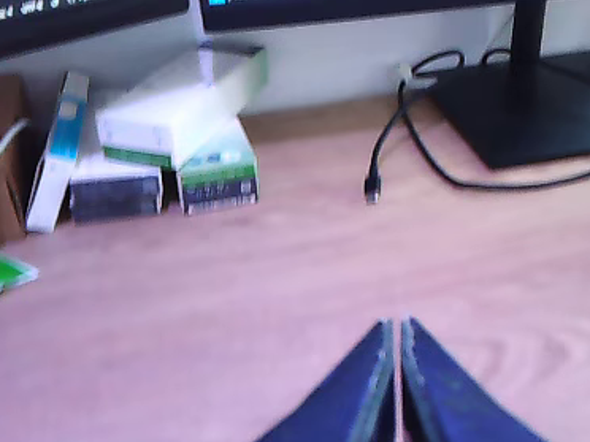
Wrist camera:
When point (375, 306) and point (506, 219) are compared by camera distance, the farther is point (506, 219).
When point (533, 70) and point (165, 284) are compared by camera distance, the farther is point (533, 70).
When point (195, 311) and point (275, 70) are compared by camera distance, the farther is point (275, 70).
